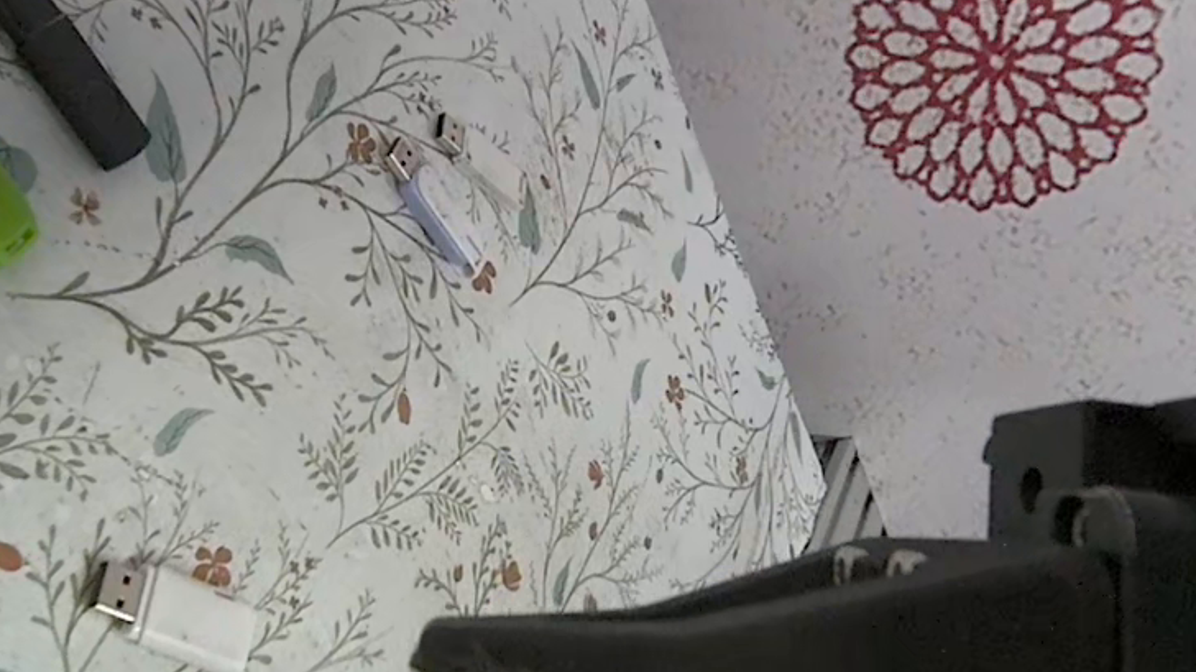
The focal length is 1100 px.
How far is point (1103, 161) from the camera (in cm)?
66.1
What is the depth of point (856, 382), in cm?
78.7
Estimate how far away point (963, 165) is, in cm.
69.6
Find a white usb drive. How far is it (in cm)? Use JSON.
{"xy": [186, 621], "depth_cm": 29.0}
